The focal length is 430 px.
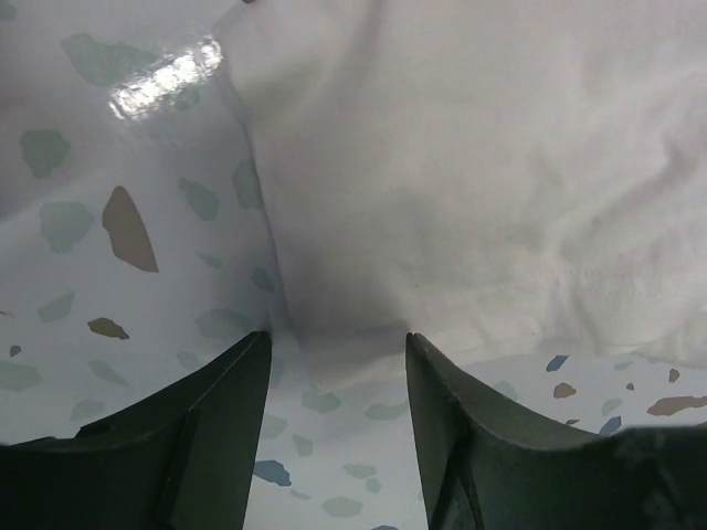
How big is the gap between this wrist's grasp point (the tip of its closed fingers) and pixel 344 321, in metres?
0.007

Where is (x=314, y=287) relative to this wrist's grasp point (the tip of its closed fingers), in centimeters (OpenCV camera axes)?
(-0.7, -1.8, -0.6)

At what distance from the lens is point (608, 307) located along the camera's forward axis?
0.538 feet

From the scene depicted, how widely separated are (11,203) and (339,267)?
94 mm

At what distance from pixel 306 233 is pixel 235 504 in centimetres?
7.5

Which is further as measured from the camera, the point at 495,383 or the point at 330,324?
the point at 495,383

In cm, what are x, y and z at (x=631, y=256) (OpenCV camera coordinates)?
(9.8, -0.4, 15.4)

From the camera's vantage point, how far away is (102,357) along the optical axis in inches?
5.69

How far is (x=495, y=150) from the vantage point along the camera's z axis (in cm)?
12.9

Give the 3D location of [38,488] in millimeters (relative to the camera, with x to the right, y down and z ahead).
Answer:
(-33, 22, 44)

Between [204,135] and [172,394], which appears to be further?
[204,135]

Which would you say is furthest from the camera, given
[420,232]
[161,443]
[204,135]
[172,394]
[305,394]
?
[305,394]

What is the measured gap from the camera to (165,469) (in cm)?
6.5

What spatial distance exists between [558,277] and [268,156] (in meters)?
0.108

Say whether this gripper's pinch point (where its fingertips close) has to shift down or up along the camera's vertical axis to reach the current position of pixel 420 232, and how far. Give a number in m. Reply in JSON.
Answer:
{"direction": "up", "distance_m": 0.036}

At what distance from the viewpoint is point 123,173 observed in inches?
4.64

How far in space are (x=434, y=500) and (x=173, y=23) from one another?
125 mm

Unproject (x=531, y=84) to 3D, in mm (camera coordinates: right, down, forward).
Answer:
(48, -52, 121)

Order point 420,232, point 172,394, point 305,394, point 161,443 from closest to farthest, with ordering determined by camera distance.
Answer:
point 161,443 → point 172,394 → point 420,232 → point 305,394

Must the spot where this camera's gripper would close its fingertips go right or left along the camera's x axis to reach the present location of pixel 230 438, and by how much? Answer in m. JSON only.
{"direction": "left", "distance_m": 0.021}

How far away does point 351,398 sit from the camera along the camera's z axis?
6.63 inches

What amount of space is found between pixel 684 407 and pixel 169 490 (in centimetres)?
22.8

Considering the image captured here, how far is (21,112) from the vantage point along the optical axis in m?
0.108

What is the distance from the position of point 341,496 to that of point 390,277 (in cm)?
11.6

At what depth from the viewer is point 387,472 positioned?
0.193 metres

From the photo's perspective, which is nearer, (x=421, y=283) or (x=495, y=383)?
(x=421, y=283)

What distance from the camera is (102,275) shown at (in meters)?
0.131
